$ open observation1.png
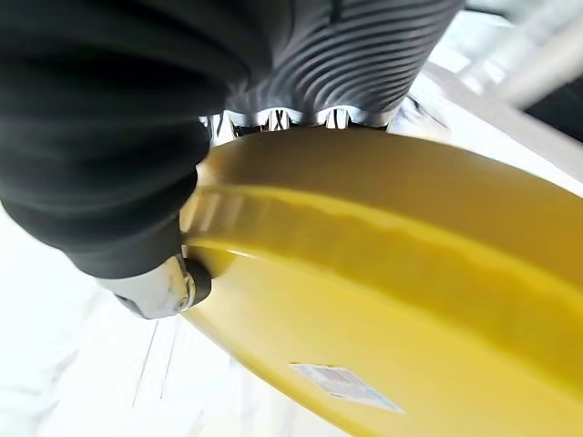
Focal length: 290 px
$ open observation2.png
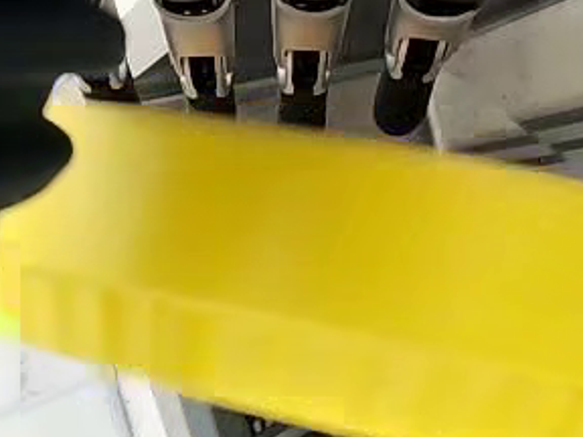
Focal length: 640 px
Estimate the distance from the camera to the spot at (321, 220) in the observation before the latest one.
Looks like 71 mm.
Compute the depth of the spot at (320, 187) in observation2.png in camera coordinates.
101 mm or so.
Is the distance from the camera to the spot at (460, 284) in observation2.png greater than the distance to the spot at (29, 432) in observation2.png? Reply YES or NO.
NO
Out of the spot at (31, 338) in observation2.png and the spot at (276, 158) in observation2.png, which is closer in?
That's the spot at (276, 158) in observation2.png.
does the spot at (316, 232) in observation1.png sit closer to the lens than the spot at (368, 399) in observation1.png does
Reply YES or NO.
YES
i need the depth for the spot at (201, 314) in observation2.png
I'd say 106 mm.
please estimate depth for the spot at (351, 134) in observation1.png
About 81 mm from the camera.
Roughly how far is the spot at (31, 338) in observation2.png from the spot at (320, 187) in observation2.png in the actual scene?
~68 mm
